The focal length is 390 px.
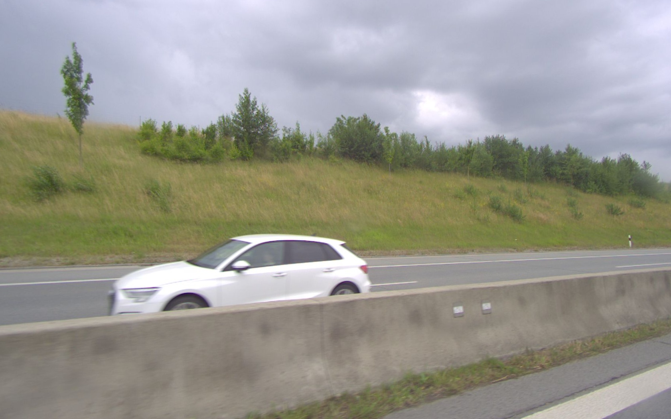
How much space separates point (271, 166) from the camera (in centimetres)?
3094

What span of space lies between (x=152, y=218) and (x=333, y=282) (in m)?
14.9

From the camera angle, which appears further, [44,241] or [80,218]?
[80,218]

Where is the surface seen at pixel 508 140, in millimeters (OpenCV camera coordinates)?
(23531, -8975, 54627)

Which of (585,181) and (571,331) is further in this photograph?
(585,181)

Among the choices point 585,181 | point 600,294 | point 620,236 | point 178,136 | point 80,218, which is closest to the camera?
point 600,294

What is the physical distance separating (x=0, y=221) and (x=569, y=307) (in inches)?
758

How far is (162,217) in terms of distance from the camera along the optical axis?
62.0 feet

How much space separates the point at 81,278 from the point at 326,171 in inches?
998

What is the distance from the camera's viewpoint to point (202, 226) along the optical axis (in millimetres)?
19188

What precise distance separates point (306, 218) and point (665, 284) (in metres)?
17.9

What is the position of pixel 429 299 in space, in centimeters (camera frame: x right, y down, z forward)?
(97, 90, 408)

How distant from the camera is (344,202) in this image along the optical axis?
28068 millimetres

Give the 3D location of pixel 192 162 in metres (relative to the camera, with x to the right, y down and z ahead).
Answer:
(-10.27, -3.21, 27.91)

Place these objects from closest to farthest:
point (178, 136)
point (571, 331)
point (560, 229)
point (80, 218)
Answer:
point (571, 331)
point (80, 218)
point (178, 136)
point (560, 229)

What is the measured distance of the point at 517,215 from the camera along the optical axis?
35090 millimetres

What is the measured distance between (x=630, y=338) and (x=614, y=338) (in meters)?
0.36

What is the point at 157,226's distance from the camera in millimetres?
18020

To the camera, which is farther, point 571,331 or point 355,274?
point 355,274

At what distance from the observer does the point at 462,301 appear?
4322mm

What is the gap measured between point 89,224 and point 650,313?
18634 mm

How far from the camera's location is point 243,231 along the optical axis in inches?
784

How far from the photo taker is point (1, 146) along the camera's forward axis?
871 inches
